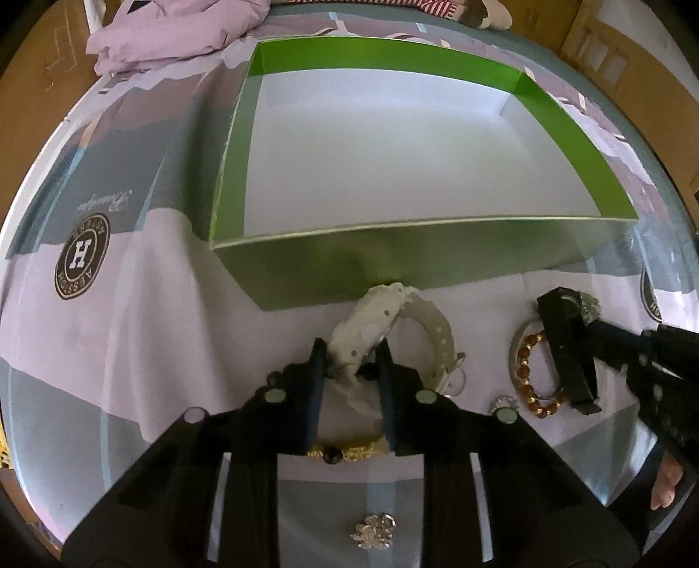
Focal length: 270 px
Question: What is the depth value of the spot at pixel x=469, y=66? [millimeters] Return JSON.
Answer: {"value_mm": 187}

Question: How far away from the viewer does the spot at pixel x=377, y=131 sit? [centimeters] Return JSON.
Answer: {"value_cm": 20.5}

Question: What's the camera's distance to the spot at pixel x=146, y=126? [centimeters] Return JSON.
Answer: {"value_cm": 20.3}

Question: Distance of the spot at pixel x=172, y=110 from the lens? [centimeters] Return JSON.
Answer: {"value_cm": 21.4}

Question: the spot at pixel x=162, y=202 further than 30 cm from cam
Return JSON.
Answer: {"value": false}

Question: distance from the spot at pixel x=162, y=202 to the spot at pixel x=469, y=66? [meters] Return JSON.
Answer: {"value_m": 0.296}

